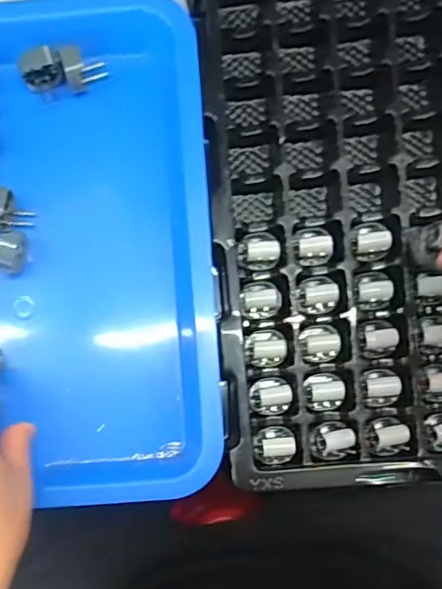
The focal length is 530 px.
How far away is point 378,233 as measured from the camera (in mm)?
385

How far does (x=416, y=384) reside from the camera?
0.362m

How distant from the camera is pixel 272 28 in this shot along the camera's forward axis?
0.393 metres

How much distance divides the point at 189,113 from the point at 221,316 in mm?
133

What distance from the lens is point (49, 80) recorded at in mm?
393

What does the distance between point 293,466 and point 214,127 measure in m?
0.227

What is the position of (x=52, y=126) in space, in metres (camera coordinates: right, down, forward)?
(-0.122, -0.114, 0.393)

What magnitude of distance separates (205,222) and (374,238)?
0.375 ft

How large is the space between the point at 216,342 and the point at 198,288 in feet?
0.123

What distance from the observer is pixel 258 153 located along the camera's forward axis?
408 mm

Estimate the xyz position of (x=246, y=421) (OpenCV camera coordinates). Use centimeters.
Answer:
(1.6, 8.5, 34.1)

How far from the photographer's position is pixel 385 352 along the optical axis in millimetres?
368

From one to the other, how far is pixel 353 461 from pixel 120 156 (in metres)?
0.270

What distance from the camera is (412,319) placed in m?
0.370

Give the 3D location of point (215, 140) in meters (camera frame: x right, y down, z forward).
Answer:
(-0.007, -0.094, 0.372)

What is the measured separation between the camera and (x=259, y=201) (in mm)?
402

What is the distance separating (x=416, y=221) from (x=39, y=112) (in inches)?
10.52

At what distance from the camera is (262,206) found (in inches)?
15.77
